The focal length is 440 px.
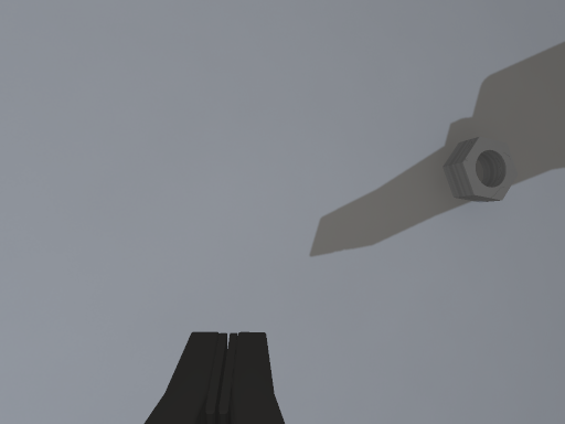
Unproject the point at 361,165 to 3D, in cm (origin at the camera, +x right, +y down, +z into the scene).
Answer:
(3.4, -2.0, 18.7)

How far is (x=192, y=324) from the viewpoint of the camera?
0.163m

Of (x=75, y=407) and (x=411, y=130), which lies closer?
(x=75, y=407)

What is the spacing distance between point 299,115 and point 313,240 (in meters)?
0.051

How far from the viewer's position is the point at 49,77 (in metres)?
0.153

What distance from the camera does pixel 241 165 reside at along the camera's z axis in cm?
17.1

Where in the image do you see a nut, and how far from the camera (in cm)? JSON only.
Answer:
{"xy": [491, 165], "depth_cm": 20.0}

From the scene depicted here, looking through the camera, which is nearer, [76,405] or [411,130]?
[76,405]

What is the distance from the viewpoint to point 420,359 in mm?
191

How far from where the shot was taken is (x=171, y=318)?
0.161 meters

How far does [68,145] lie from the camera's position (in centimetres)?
15.3

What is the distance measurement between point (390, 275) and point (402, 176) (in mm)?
44

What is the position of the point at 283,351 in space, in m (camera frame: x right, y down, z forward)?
(0.000, 0.055, 0.173)

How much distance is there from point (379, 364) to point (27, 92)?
0.556ft

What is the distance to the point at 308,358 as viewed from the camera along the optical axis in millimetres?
176

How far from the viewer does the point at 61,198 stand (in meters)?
0.152

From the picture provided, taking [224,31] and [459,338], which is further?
[459,338]

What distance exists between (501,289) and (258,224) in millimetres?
121
